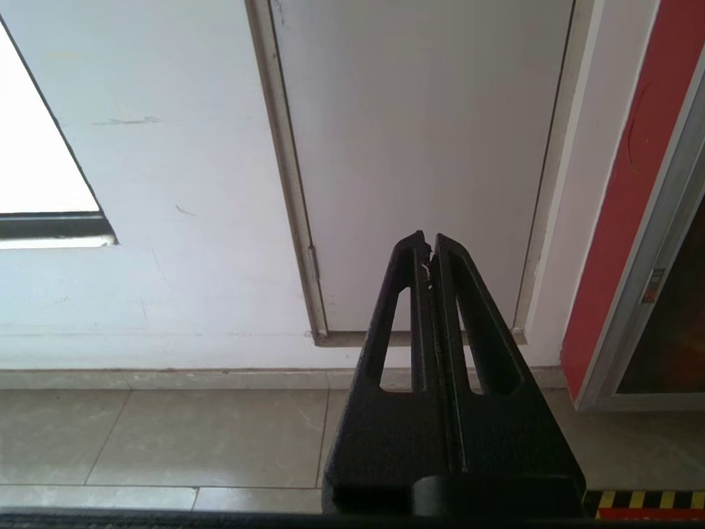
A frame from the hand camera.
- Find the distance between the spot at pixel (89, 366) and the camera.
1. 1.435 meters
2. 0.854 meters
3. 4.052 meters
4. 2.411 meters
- 1
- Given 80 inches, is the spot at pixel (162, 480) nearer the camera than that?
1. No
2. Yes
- 2
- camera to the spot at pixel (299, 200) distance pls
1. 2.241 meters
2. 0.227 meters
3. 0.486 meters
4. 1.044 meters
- 4
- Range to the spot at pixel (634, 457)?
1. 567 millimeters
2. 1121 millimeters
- 2
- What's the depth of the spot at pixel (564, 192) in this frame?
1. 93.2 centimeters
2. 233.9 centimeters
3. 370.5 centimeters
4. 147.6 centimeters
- 1
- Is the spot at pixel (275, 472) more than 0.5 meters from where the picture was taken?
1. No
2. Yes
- 2
